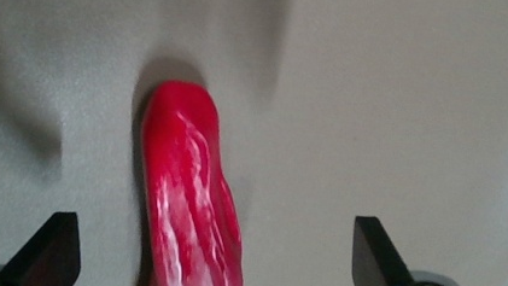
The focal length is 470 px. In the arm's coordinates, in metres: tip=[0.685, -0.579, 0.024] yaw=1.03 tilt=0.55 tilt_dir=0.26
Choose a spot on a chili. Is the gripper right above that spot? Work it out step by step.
Chili: pixel (192, 231)
Where the gripper would land: (214, 254)
Offset right in the picture ≈ -0.006 m
Offset up in the picture ≈ 0.013 m
Picture right, in the arm's axes = (cos(yaw), sin(yaw)) = (cos(1.03), sin(1.03)) = (0.515, 0.857)
Picture up, in the arm's axes = (-sin(yaw), cos(yaw)) = (-0.857, 0.515)
Move = offset right × picture right + offset up × picture up = -0.006 × (0.515, 0.857) + 0.013 × (-0.857, 0.515) = (-0.014, 0.002) m
Goal = tip + move = (0.685, -0.579) + (-0.014, 0.002) = (0.671, -0.577) m
Distance to move = √((-0.014)² + 0.002²) = 0.014 m
Lined up (within 0.02 m)? 0.014 < 0.02, so yes
